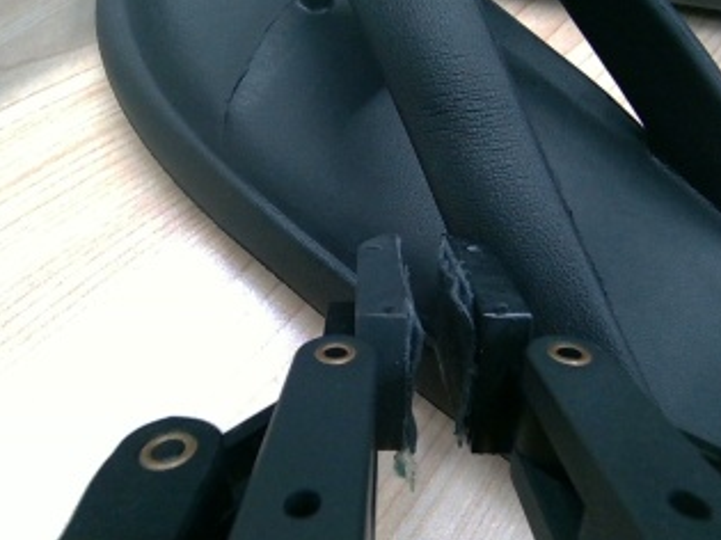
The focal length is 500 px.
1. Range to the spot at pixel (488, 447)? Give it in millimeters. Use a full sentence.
The range from the camera to the spot at pixel (488, 447) is 83 mm.
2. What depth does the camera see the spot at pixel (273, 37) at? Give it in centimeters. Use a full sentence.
The estimated depth of the spot at pixel (273, 37) from the camera is 13.6 cm.
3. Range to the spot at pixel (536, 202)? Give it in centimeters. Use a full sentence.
The distance between the lens and the spot at pixel (536, 202) is 8.2 cm.
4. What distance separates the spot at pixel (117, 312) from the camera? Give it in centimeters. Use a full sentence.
The spot at pixel (117, 312) appears at a camera distance of 12.7 cm.
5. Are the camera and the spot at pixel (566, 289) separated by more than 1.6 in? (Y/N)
Y
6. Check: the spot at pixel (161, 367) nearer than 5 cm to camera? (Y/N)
N
